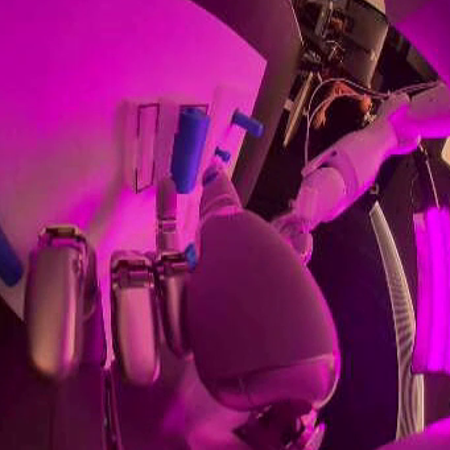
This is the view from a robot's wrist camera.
[INFO] the thick blue cylinder at (192,133) distance from viewpoint (m): 0.13
